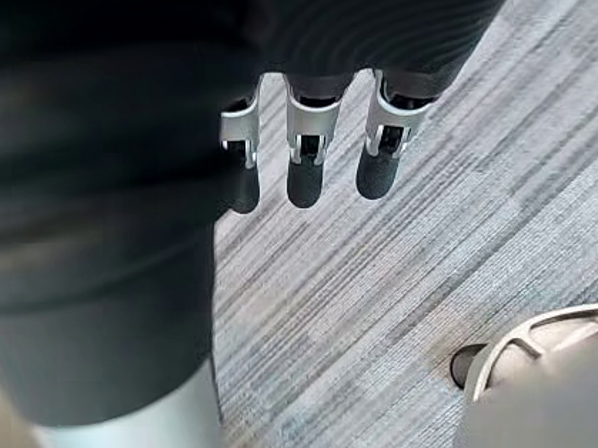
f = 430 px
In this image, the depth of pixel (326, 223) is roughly 0.64 m.
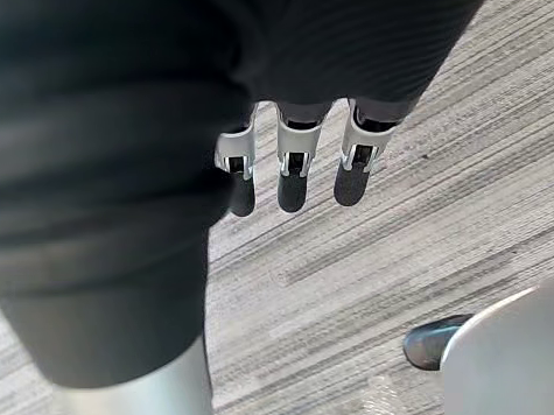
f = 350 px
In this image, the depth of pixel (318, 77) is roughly 0.08 m.
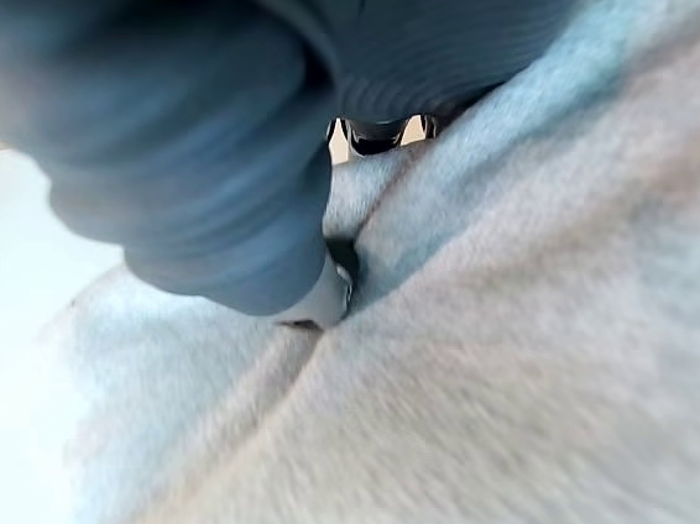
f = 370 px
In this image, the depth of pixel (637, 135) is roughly 0.08 m.
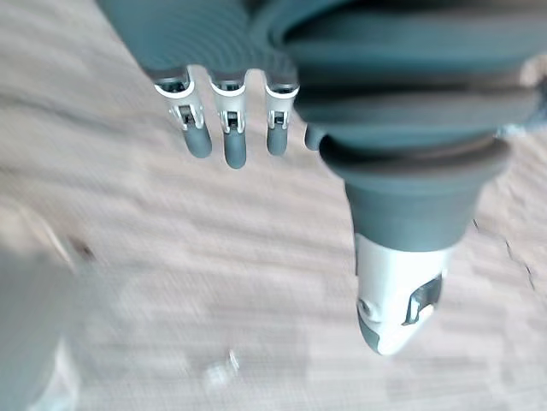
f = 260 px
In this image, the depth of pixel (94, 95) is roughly 0.49 m.
